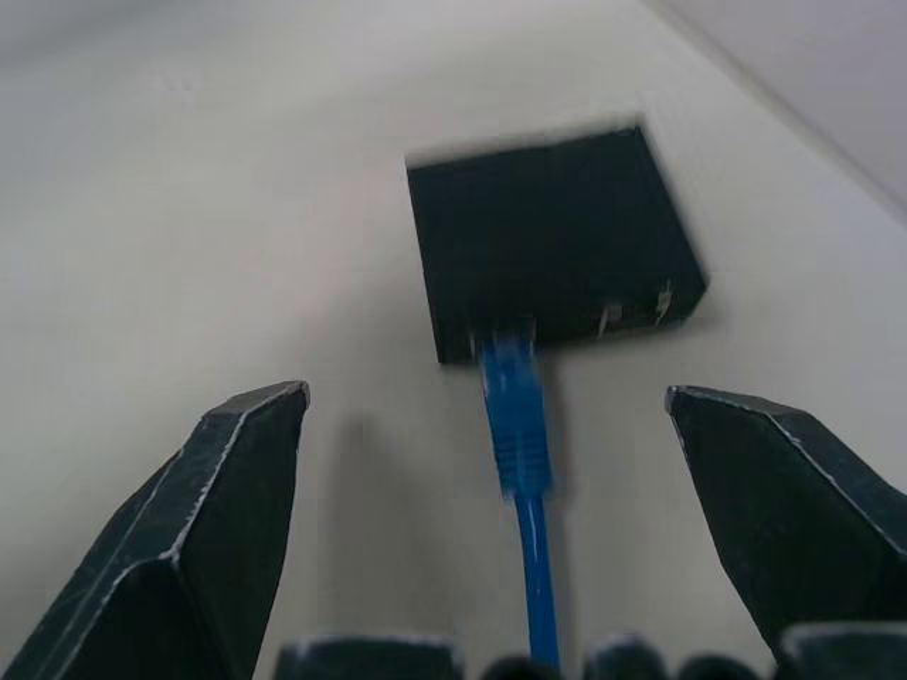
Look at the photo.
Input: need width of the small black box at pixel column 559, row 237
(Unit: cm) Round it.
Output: Around 5 cm
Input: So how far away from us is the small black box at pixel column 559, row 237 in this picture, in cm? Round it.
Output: Around 11 cm
